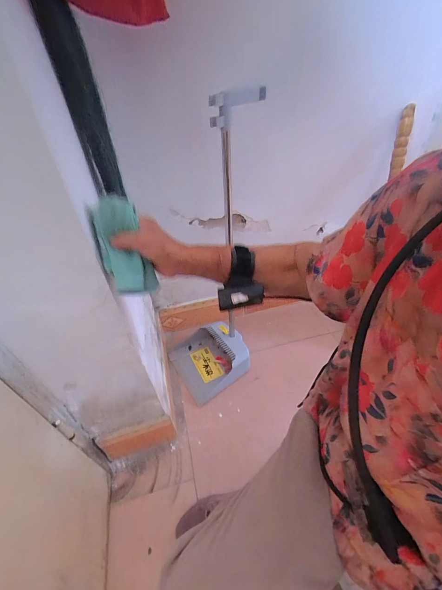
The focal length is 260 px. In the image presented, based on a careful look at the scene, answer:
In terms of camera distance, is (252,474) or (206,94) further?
(252,474)

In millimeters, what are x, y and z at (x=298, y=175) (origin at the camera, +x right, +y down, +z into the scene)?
(231, -357, 802)

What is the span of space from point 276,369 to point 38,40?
3.022 feet

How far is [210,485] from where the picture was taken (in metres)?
0.683

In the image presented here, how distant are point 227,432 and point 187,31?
869 millimetres

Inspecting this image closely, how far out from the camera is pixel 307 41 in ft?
1.690

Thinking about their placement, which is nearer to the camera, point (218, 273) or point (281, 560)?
point (281, 560)

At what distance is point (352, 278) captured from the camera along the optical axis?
0.880 ft

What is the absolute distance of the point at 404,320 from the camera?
0.680 ft

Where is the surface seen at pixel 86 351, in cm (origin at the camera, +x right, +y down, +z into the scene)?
(-24.7, 10.5, 47.5)

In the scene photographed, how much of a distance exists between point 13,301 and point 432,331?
1.638ft

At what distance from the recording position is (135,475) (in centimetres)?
69.3

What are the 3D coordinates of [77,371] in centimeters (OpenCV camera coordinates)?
(-27.5, 14.7, 49.7)

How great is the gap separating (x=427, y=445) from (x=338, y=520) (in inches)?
7.28

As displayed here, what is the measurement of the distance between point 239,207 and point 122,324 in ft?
1.731

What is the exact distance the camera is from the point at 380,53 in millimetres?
637

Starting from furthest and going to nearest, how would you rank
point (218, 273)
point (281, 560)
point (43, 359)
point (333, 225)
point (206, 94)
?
1. point (333, 225)
2. point (206, 94)
3. point (43, 359)
4. point (218, 273)
5. point (281, 560)

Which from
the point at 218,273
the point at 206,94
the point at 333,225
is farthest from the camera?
the point at 333,225

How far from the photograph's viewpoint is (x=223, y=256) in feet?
1.300

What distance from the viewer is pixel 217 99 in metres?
0.514

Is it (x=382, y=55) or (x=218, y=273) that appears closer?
(x=218, y=273)

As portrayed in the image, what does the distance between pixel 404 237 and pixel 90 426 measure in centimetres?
70.0

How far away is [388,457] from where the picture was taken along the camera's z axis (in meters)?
0.230
